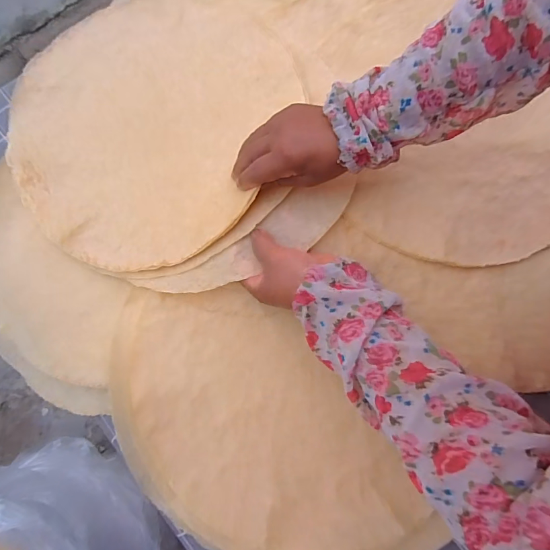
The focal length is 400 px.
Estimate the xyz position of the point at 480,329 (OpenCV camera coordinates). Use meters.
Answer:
(0.219, 0.057, 0.442)

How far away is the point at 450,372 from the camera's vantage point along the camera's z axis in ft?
1.01

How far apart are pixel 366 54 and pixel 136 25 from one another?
0.30 meters

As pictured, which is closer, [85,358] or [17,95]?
[85,358]

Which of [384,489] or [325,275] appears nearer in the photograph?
[325,275]

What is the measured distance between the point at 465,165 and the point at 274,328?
29.4 cm

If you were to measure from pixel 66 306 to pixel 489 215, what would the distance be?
49.8cm

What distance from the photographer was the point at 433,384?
0.982 feet

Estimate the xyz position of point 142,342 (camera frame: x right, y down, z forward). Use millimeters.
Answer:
(-146, 73, 430)

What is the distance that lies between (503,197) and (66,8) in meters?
1.71

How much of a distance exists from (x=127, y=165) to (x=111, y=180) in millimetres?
26

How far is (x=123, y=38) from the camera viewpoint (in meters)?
0.50

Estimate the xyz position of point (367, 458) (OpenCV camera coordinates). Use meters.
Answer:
(0.092, 0.183, 0.411)

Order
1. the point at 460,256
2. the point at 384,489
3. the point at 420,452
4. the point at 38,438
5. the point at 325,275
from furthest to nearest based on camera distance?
the point at 38,438
the point at 460,256
the point at 384,489
the point at 325,275
the point at 420,452

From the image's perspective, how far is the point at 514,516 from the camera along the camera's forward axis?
0.806 feet

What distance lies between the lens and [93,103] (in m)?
0.48

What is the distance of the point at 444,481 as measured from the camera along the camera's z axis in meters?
0.28

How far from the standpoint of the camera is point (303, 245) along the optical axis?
0.43 meters

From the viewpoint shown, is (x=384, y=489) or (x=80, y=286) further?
(x=80, y=286)

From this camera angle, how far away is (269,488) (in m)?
0.41

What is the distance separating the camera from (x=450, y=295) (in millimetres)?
450

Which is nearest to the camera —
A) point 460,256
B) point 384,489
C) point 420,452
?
point 420,452

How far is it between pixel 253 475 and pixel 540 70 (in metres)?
0.44
